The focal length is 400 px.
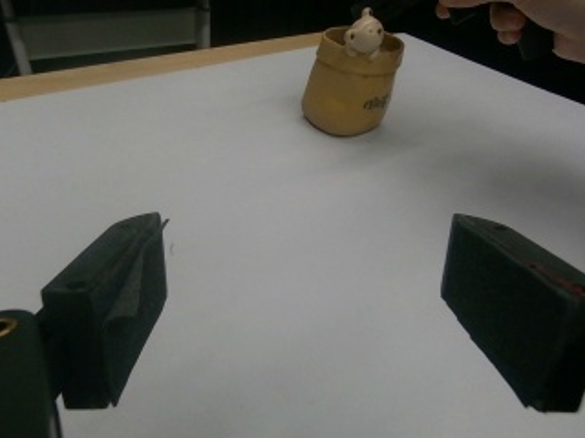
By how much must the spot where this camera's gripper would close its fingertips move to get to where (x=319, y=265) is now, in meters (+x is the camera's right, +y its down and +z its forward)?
(0.014, 0.021, 0.136)

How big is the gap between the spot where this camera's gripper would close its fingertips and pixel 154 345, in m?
0.118

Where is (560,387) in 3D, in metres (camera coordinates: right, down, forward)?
(0.048, 0.030, 0.073)

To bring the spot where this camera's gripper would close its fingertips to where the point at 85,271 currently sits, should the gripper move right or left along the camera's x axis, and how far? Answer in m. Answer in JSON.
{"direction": "left", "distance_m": 0.040}

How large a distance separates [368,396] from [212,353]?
77 millimetres

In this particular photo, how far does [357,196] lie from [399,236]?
48mm

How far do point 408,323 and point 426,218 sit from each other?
10.4cm

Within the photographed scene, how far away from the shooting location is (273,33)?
6.711 ft

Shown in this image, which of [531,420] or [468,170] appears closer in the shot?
[531,420]

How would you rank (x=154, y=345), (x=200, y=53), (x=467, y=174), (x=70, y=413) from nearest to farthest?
(x=70, y=413), (x=154, y=345), (x=467, y=174), (x=200, y=53)

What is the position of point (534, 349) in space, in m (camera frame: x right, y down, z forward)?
(0.044, 0.024, 0.075)

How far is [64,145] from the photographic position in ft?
0.998

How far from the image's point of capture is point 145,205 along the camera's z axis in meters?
0.268

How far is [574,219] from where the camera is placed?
0.331 m

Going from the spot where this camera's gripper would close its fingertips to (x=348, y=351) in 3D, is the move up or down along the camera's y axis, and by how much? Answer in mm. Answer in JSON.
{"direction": "down", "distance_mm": 61}

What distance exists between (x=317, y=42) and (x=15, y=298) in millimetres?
573

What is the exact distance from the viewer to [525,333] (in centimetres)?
7.7

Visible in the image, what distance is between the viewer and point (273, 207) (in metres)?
0.286

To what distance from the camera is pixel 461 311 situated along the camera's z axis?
3.76 inches

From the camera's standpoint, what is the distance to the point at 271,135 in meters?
0.362

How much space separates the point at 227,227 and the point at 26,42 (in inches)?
63.31

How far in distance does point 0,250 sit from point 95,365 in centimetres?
20.2

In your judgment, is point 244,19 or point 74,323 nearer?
point 74,323

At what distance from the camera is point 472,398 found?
199mm

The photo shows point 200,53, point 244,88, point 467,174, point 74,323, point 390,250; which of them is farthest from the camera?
point 200,53

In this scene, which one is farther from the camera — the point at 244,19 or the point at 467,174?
the point at 244,19

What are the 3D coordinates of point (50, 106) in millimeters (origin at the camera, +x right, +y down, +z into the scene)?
(-219, -102, 344)
